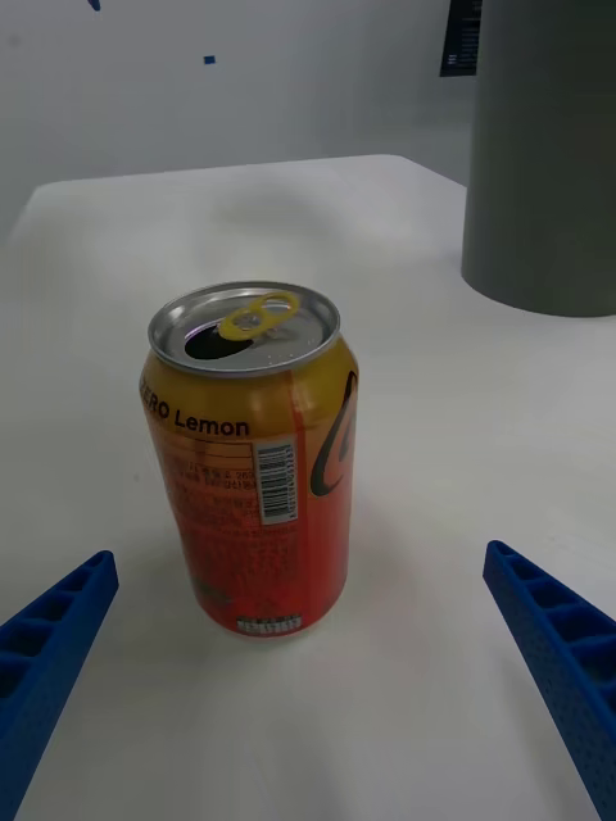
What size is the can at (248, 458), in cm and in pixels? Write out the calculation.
Physical span ≈ 12.6 cm
Edges: (248, 282), (248, 634)
Apparent span = 634 − 282 = 352 px
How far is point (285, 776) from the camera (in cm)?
15.7
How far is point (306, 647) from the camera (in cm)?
19.1
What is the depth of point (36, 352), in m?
0.37
